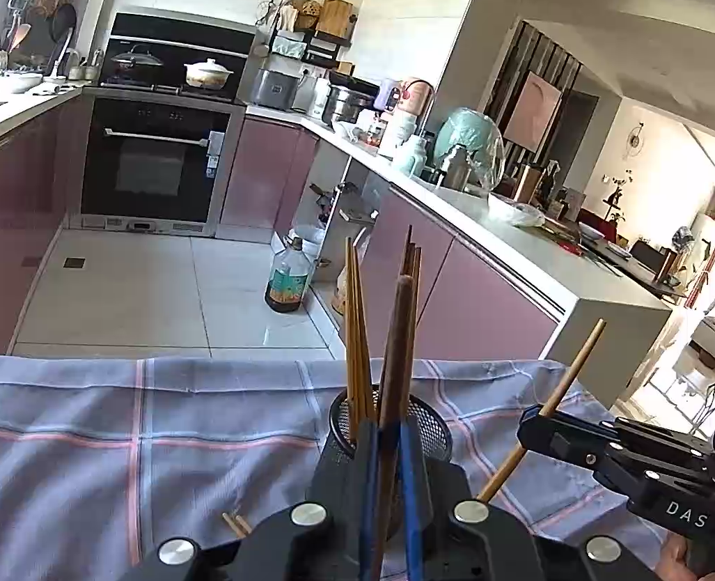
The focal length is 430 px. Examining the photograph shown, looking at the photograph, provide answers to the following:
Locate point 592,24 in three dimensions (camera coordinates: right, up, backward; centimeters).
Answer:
(168.3, 202.5, -238.2)

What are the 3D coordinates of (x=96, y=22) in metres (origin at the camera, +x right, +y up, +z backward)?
(-1.572, 1.614, -1.822)

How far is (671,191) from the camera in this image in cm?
462.0

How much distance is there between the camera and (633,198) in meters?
4.401

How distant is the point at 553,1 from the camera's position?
7.919ft

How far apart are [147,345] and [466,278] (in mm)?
1165

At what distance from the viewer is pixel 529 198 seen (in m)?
1.374

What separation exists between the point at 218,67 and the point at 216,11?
526 millimetres

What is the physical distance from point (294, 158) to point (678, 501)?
2.439 meters

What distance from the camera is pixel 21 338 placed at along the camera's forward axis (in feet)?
4.040

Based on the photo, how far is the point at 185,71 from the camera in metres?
2.094

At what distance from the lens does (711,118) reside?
3.013 metres

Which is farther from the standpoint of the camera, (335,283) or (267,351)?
(335,283)

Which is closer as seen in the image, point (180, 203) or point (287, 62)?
point (180, 203)

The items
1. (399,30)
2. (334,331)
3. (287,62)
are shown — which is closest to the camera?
(334,331)

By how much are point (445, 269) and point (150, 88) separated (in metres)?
1.820

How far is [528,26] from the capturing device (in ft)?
10.040

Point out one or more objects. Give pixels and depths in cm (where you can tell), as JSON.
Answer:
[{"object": "blue checked cloth", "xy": [69, 448], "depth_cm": 26.5}, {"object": "black mesh holder", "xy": [433, 421]}, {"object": "dark brown chopstick", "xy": [398, 344]}, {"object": "bottle", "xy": [287, 281], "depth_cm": 191.4}, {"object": "oven", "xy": [150, 163], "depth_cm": 205.3}]
